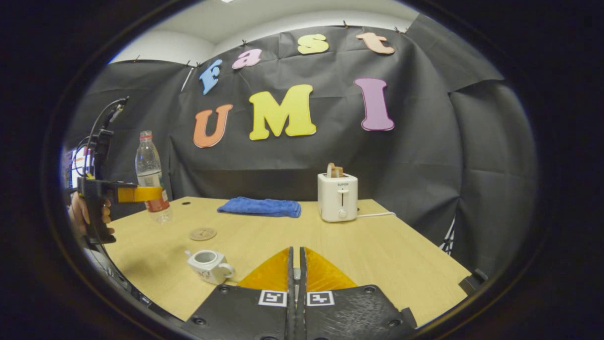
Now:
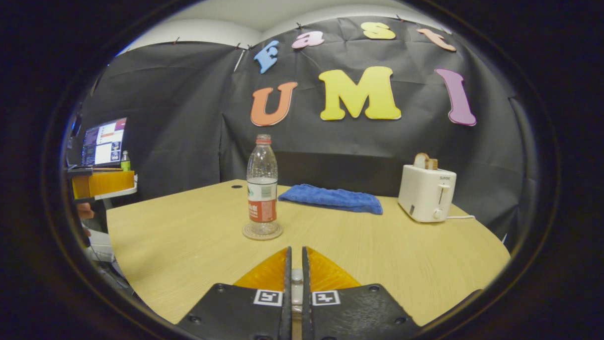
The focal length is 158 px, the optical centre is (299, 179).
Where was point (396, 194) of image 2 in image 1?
[316, 199]
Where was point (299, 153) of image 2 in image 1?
[233, 170]
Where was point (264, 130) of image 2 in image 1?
[205, 151]
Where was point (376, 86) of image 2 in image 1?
[296, 105]
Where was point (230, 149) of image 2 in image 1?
[179, 169]
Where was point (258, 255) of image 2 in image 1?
[200, 250]
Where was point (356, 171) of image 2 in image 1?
[280, 182]
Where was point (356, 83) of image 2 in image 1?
[279, 103]
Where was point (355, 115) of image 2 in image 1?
[277, 134]
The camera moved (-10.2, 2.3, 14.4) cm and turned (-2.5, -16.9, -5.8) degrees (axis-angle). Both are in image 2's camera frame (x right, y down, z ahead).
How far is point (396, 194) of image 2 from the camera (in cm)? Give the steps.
Same point in image 1: (316, 199)
Lens distortion: too large to triangulate
Estimated depth ≈ 56.5 cm
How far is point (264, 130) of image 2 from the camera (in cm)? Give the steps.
Same point in image 1: (205, 151)
Lens distortion: too large to triangulate
Estimated depth ≈ 84.2 cm
